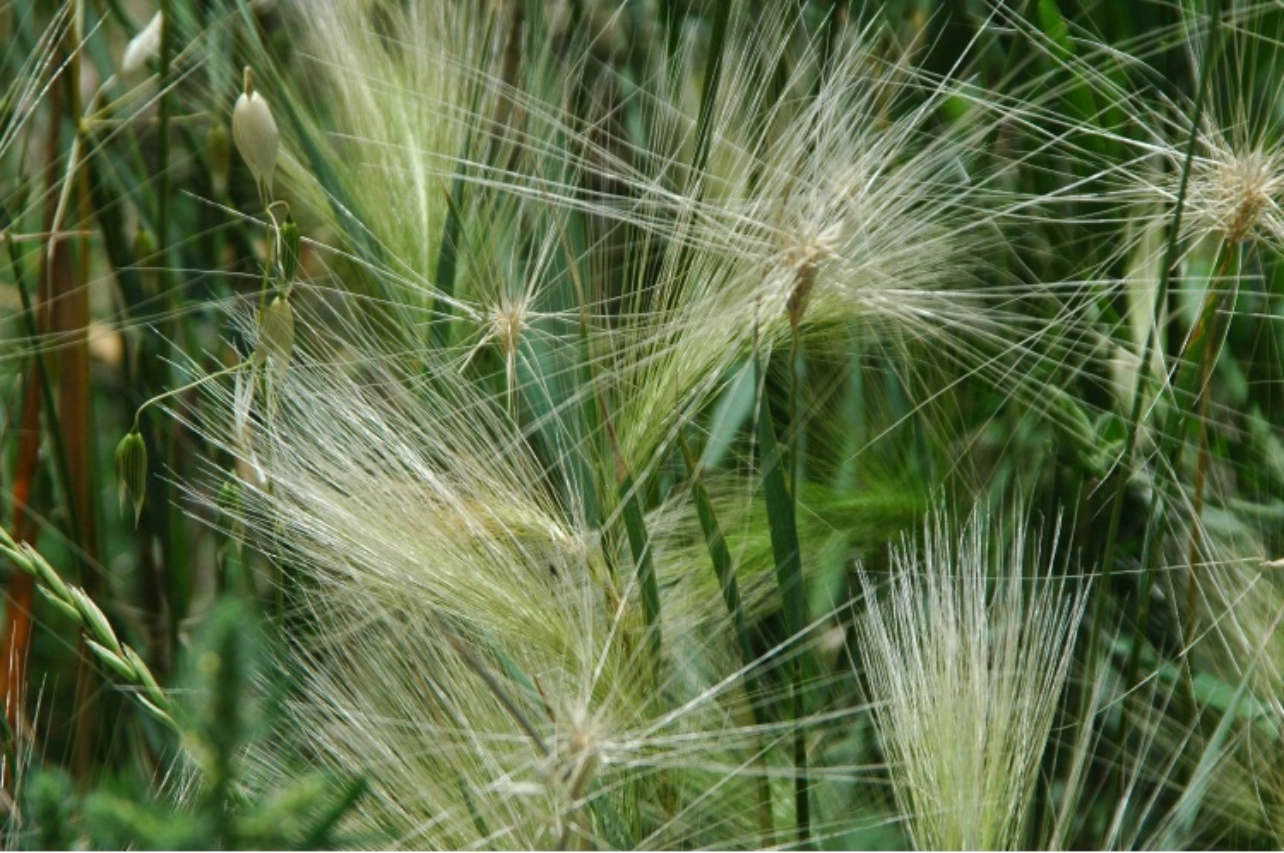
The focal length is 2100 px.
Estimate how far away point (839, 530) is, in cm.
28.9
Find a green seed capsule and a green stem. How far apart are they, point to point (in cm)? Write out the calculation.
Green seed capsule: at (132, 471), depth ≈ 27.5 cm
Green stem: at (187, 387), depth ≈ 26.2 cm
Gap across the image ≈ 1.5 cm
Depth gap = 27.5 - 26.2 = 1.3 cm
Total distance = sqrt(gap across the image^2 + depth gap^2) = sqrt(1.5^2 + 1.3^2) = 2.0 cm
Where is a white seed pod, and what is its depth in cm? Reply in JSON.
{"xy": [255, 134], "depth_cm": 26.0}
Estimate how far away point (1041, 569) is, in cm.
29.6
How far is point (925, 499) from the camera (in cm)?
28.2
